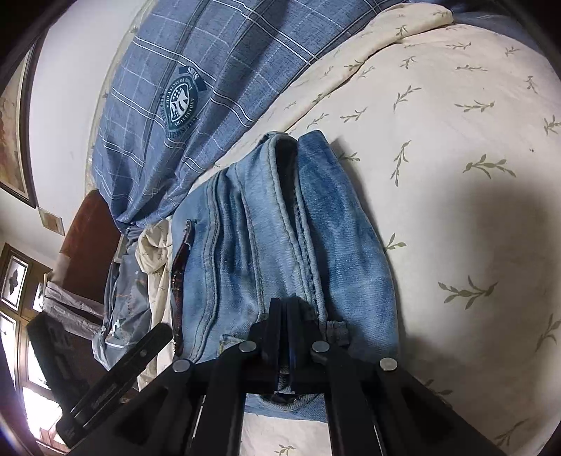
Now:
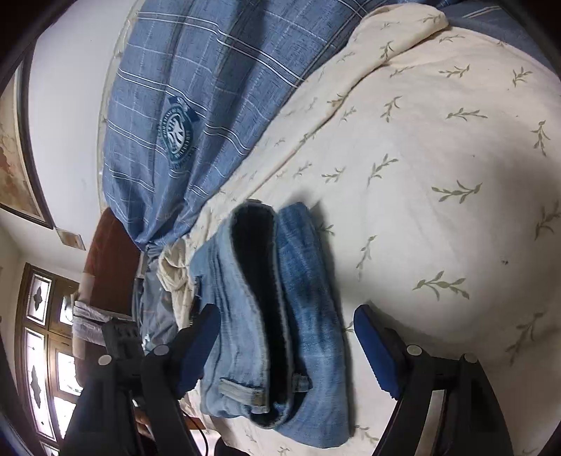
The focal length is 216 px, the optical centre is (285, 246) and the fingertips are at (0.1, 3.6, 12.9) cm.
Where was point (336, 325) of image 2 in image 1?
[377, 242]
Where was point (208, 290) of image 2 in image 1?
[206, 237]
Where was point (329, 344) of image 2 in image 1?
[374, 263]
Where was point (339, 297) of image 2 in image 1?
[373, 218]
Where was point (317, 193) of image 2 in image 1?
[335, 133]
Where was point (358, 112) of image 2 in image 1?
[377, 68]
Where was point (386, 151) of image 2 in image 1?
[409, 84]
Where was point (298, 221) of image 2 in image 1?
[321, 143]
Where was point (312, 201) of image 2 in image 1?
[331, 138]
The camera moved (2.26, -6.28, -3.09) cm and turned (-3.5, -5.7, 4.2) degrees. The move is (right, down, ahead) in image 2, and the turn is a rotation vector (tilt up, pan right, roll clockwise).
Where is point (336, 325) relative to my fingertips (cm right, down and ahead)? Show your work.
In image 1: (377, 242)
Lens distortion: small
Corrected for the turn = (377, 242) rotated by (3.5, 5.7, -4.2) degrees = (403, 220)
Shift in y = 220 - 325 = -105 px
Pixels from centre = 220 - 246 = -26 px
Depth = (focal length · move down - pixels from centre · move ahead) / shift = (216 · (-6.28) - (-26) · (-3.09)) / (-105) = (-1356.48 - 80.34) / (-105) = -1436.82 / (-105) = 13.7 cm
Right of the camera ≈ 3.5 cm
Down from the camera ≈ 5.3 cm
Offset = (right, down, depth) - fingertips = (3.5, 5.3, 13.7) - (0.1, 3.6, 12.9) = (3.4, 1.7, 0.8) cm
Between the fingers? no
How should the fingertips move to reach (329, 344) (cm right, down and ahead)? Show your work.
In image 1: (374, 263)
Lens distortion: too large to triangulate
Depth by eye ≈ 12.2 cm
Right of the camera ≈ 2.8 cm
Down from the camera ≈ 6.0 cm
Offset = (right, down, depth) - fingertips = (2.8, 6.0, 12.2) - (0.1, 3.6, 12.9) = (2.7, 2.4, -0.7) cm
Between the fingers? no
